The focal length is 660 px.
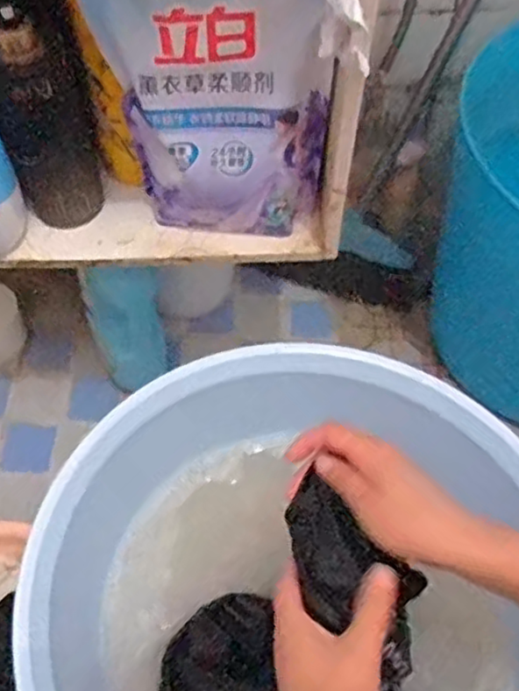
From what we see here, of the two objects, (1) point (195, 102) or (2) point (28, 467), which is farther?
(2) point (28, 467)

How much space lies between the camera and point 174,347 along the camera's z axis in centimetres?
88.4

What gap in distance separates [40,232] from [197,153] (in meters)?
0.178

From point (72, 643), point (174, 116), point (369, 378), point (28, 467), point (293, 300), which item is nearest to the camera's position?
point (72, 643)

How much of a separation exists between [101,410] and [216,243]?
0.360 metres

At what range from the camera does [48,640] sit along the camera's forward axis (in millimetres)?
428

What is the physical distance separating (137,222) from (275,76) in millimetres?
194

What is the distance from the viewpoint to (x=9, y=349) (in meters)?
0.905

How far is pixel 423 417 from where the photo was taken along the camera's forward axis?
0.557m

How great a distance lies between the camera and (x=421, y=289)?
99.4 centimetres

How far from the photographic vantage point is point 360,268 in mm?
998

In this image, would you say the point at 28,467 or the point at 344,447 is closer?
the point at 344,447

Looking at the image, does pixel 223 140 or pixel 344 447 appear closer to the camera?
pixel 344 447

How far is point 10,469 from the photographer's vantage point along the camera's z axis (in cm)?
81.7

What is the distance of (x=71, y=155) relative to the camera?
583 mm

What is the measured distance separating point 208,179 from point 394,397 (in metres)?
0.237

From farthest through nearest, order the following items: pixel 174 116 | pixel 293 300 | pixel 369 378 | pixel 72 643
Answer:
pixel 293 300, pixel 369 378, pixel 174 116, pixel 72 643

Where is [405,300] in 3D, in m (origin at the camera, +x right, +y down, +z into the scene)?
(0.216, -0.067, 1.006)

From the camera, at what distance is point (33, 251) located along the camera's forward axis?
1.948 ft

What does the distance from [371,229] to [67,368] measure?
1.537 feet

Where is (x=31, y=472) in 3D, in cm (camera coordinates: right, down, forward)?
(-28.6, 16.0, 81.3)

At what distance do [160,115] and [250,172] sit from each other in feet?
0.272

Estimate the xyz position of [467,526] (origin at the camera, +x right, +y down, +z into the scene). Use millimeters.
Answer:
(126, 110, 410)
